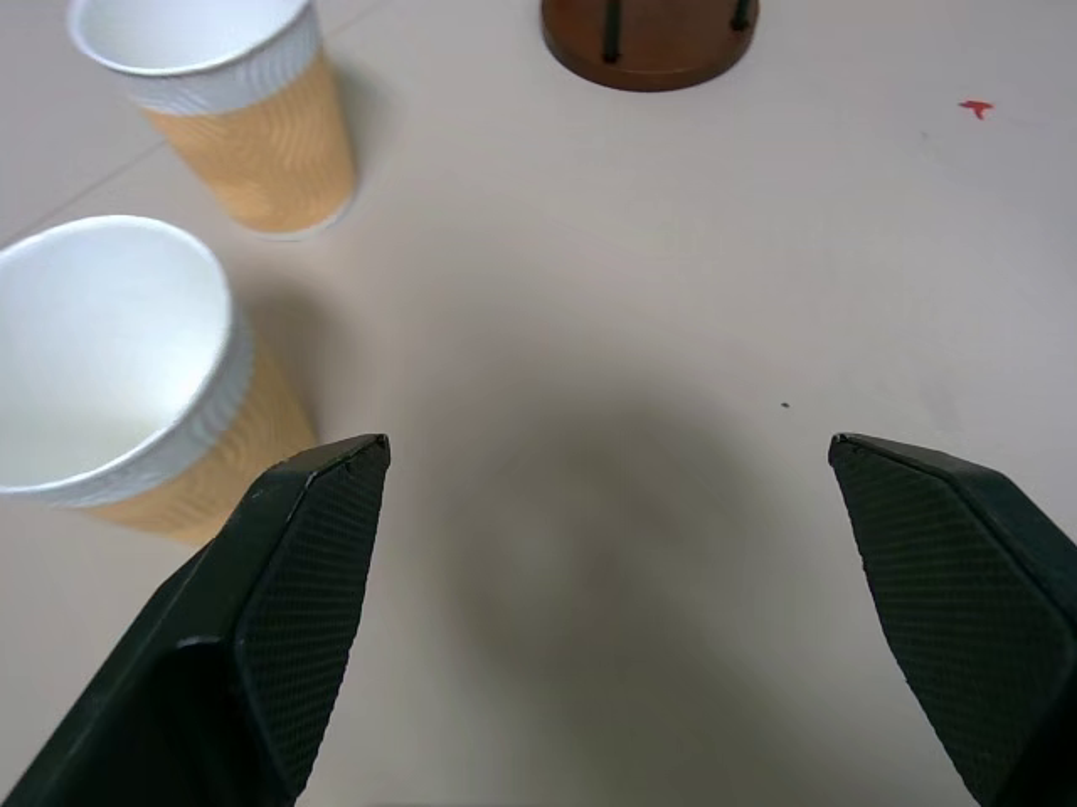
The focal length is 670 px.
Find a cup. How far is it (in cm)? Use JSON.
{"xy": [177, 432], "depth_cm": 14.6}
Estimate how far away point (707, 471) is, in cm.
21.9
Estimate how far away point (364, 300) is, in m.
0.264
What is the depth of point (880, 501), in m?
0.090
